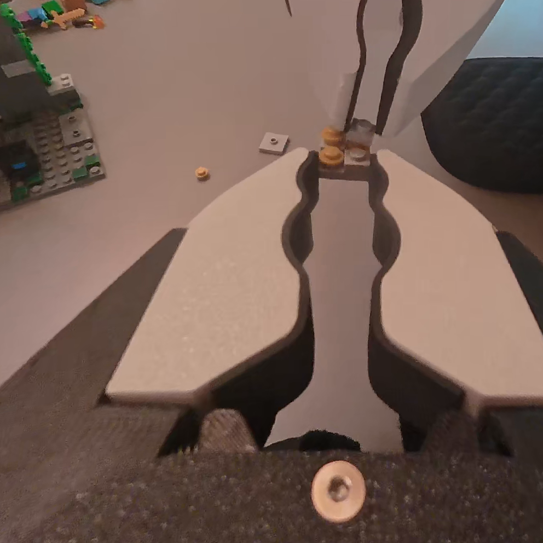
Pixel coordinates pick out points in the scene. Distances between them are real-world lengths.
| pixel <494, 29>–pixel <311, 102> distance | 0.197 metres |
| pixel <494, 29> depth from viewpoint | 0.339 metres |
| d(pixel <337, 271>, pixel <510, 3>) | 0.348 metres |
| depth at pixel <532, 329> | 0.070 metres |
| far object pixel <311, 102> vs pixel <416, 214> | pixel <311, 102> |
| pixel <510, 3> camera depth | 0.358 metres |
